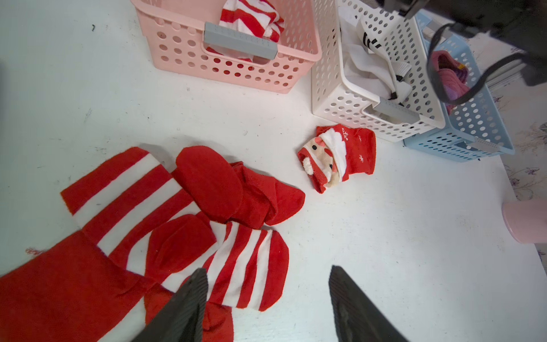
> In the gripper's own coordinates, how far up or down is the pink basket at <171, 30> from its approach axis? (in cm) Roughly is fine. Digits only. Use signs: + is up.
12
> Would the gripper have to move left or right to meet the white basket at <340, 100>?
right
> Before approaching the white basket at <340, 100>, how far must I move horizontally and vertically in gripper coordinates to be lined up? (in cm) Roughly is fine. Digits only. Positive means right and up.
10, 4
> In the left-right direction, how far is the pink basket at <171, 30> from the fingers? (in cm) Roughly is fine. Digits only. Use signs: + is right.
-10
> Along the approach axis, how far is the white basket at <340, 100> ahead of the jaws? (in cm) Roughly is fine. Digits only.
23
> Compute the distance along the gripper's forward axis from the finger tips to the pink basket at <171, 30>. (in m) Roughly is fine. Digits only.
0.17
